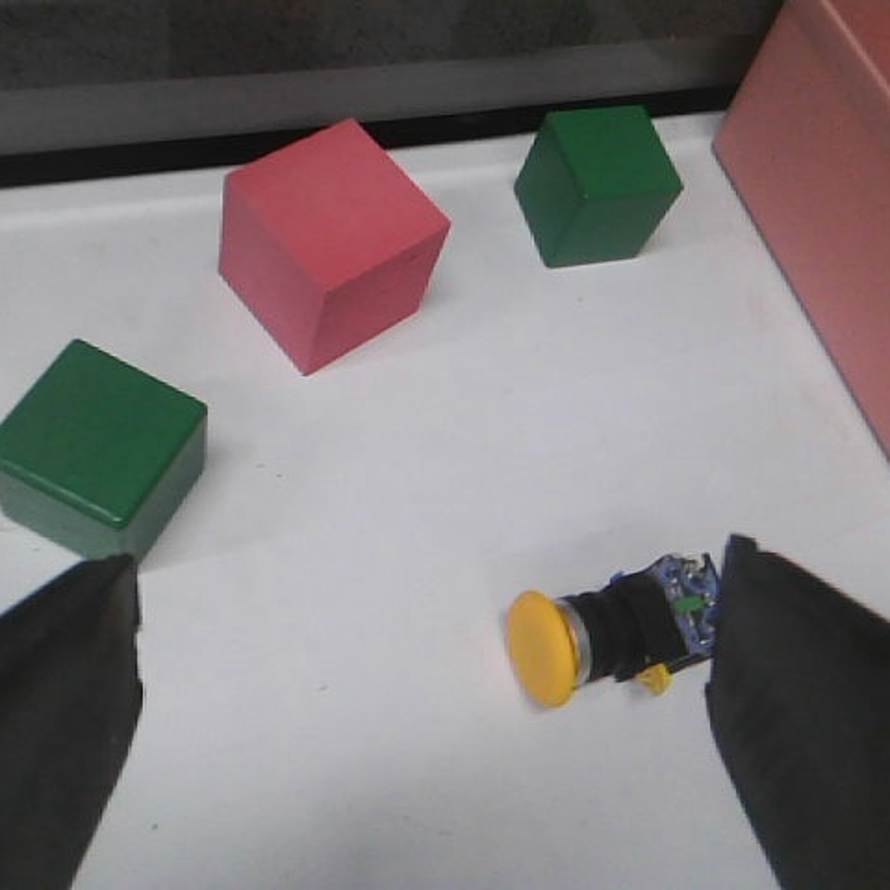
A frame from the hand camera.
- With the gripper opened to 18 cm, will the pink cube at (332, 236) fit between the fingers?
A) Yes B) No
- A
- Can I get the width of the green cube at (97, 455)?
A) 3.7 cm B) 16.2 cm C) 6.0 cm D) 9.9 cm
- C
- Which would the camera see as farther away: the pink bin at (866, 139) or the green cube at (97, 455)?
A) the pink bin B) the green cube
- A
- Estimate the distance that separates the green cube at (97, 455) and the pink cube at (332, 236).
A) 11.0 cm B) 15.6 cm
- A
